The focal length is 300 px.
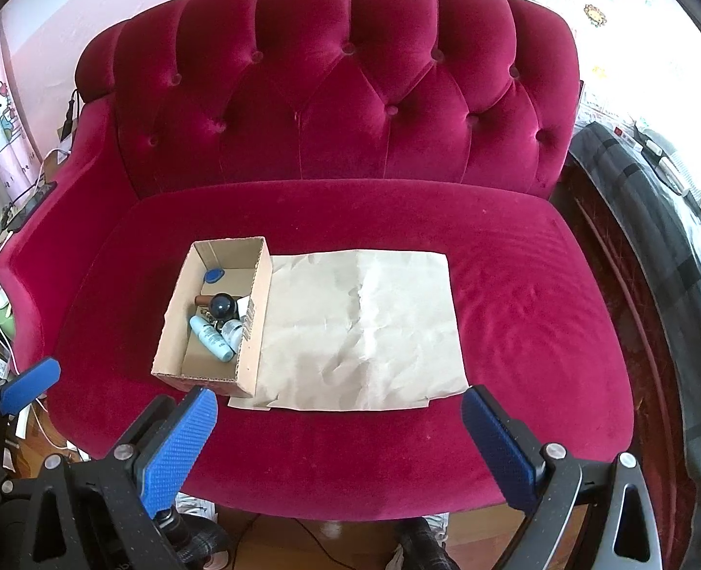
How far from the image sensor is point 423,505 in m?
0.28

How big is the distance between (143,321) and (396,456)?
1.367 feet

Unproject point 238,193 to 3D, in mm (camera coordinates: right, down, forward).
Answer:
(-233, -193, 576)

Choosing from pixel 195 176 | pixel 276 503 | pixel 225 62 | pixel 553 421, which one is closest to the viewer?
pixel 276 503

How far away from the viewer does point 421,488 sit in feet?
0.94

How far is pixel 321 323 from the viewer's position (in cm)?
40.2

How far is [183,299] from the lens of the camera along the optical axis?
1.201 feet

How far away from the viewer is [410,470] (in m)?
0.30

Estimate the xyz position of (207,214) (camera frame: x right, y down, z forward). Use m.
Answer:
(-0.284, -0.143, 0.538)

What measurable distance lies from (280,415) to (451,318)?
0.867 ft

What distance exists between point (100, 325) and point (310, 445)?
0.41 m

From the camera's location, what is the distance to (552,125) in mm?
494

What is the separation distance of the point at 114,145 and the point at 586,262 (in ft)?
3.60

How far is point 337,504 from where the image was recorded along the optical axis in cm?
28.1

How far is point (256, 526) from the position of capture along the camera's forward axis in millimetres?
497

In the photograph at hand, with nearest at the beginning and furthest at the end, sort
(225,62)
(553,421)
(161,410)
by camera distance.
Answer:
(161,410) → (553,421) → (225,62)

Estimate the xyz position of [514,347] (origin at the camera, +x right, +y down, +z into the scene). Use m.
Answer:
(0.241, 0.088, 0.385)

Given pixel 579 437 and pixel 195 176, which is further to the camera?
pixel 195 176

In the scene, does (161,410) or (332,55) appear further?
(332,55)

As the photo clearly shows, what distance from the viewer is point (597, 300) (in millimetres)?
434

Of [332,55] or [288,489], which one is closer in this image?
[288,489]

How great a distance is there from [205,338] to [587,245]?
96.4cm

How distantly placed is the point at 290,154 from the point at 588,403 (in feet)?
2.34
